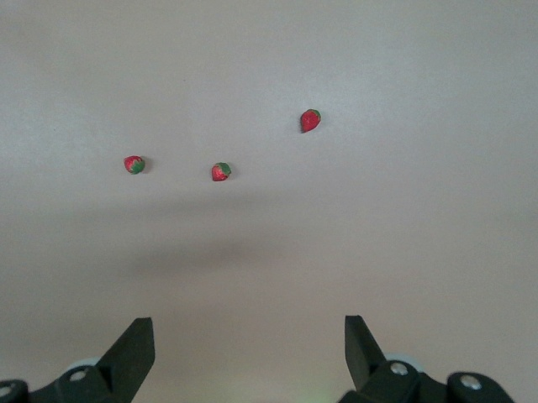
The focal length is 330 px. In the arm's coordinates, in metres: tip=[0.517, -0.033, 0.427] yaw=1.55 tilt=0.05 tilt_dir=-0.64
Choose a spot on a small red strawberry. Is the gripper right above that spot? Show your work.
Small red strawberry: at (311, 117)
Spot straight below the gripper: (270, 197)
Error right in the picture ~ 0.072 m
Error up in the picture ~ 0.138 m
Picture right, in the arm's axes = (cos(yaw), sin(yaw)) = (cos(1.55), sin(1.55)) = (0.021, 1.000)
Picture up, in the arm's axes = (-sin(yaw), cos(yaw)) = (-1.000, 0.021)
Move = error right * picture right + error up * picture up = 0.072 * (0.021, 1.000) + 0.138 * (-1.000, 0.021) = (-0.136, 0.075) m
New position = tip + move = (0.517, -0.033) + (-0.136, 0.075) = (0.381, 0.042) m
Length of the move = sqrt((-0.136)**2 + 0.075**2) = 0.155 m
Lined up (within 0.02 m)? 0.155 >= 0.02, so no
